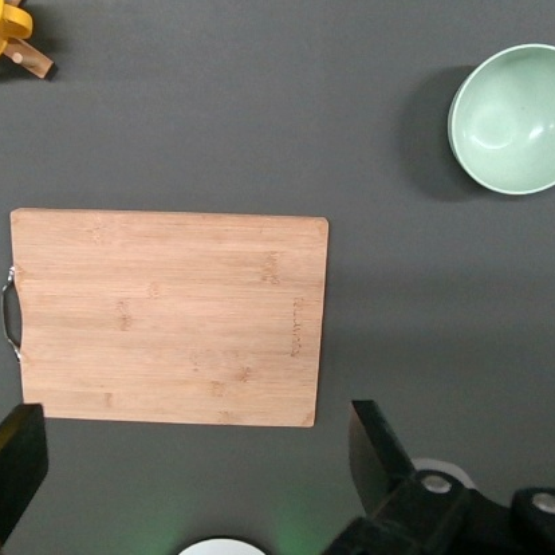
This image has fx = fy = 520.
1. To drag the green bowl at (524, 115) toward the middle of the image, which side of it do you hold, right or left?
left
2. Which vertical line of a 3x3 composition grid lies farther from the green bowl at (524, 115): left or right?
left
